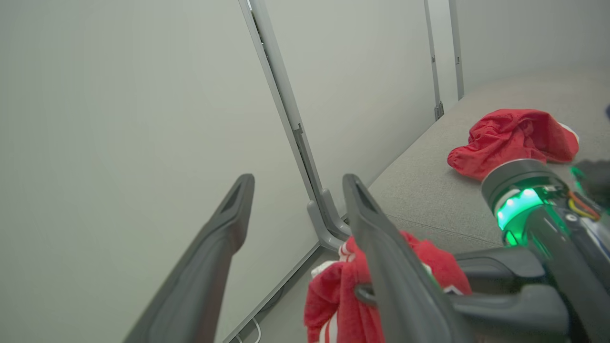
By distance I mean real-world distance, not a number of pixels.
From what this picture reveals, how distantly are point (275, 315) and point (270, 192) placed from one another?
0.392 metres

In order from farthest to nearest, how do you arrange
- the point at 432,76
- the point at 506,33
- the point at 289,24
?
the point at 432,76 > the point at 506,33 > the point at 289,24

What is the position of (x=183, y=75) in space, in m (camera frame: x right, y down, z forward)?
(-0.273, -0.198, 0.516)

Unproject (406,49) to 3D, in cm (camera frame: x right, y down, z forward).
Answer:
(50.3, -57.1, 115.8)

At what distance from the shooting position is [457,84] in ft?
4.436

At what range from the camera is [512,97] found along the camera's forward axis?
708 mm

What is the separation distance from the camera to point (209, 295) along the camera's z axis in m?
0.062

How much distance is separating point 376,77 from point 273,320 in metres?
0.998

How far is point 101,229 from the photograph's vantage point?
43.9 cm

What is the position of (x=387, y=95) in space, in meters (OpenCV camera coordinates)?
(0.381, -0.320, 1.086)

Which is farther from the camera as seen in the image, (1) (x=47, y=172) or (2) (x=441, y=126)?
(2) (x=441, y=126)

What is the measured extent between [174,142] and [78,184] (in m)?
0.184

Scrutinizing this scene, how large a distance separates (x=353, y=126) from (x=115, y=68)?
0.753 m

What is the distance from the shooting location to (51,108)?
377mm

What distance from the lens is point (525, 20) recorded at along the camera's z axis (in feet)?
3.195

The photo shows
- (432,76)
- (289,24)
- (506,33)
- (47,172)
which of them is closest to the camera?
(47,172)

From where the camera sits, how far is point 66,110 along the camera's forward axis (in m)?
0.391

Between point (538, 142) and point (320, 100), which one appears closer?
point (538, 142)

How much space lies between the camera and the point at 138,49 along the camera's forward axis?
0.455 metres

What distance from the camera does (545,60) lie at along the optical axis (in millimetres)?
990

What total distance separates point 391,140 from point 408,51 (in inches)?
18.51

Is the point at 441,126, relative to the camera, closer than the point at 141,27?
No

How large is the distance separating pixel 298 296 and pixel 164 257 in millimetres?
445
